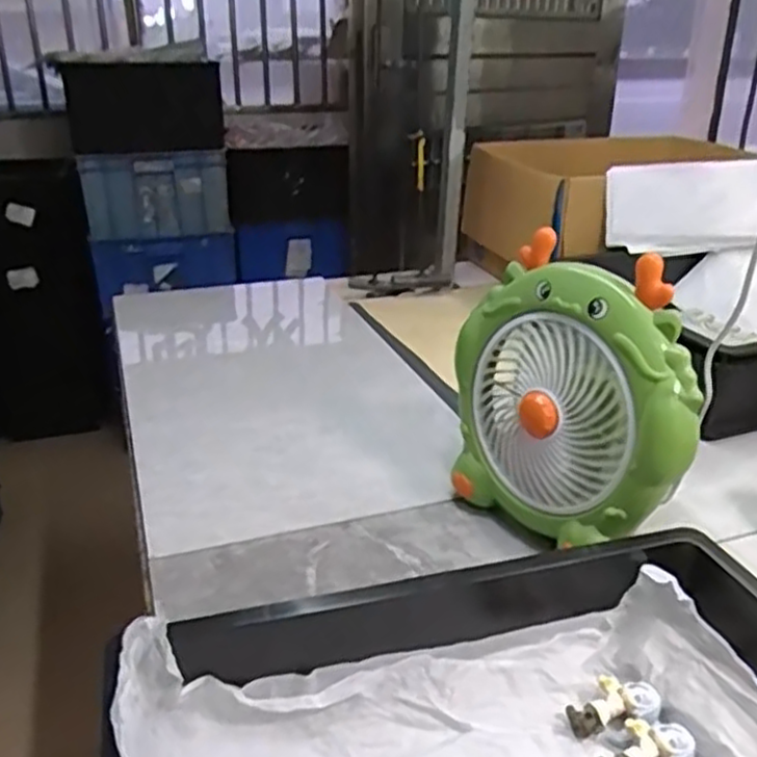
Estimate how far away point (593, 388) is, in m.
0.630
